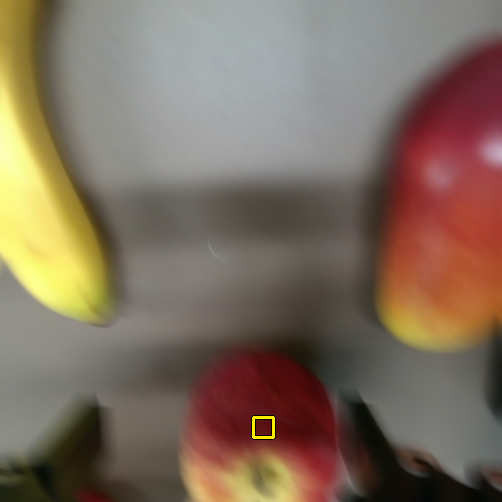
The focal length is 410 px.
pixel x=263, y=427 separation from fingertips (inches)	0.7
